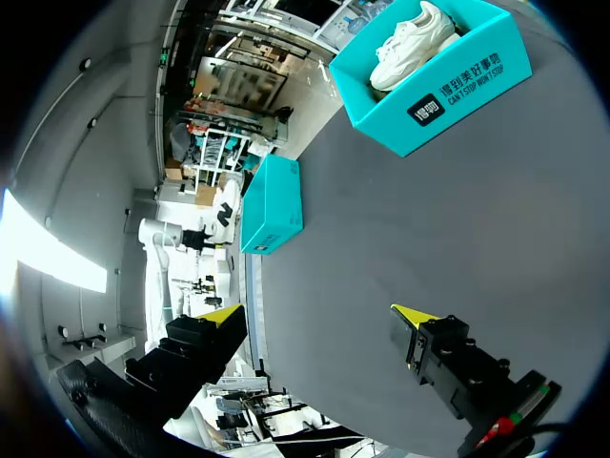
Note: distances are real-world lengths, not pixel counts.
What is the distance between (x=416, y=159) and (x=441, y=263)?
0.20 meters

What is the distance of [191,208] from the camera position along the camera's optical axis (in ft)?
13.93

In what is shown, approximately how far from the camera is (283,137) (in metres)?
3.13

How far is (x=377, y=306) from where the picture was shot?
385 millimetres

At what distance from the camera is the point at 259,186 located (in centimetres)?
91.1

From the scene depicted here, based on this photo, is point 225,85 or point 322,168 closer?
point 322,168

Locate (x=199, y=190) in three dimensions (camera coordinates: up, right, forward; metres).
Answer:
(0.666, -1.767, 2.563)

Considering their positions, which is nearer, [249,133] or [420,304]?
[420,304]

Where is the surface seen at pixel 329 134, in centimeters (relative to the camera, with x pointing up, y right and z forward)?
(33.7, 3.7, 61.0)

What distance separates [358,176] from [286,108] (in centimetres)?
365.0

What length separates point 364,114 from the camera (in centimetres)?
32.7

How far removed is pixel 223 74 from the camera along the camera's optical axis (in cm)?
338.7

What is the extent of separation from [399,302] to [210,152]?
3.97 m

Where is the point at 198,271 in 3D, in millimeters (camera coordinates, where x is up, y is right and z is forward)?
(-762, -2500, 3615)

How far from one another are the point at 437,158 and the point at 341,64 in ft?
1.17

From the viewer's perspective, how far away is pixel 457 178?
26.6 centimetres

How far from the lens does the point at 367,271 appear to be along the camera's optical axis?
423mm

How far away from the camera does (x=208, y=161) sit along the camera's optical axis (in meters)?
3.41

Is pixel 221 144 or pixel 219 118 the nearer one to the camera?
pixel 219 118

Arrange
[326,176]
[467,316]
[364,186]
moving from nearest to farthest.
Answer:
[467,316], [364,186], [326,176]

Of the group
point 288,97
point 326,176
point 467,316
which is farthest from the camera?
point 288,97

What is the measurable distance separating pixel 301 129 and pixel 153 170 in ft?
12.61

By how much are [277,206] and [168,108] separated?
11.163ft
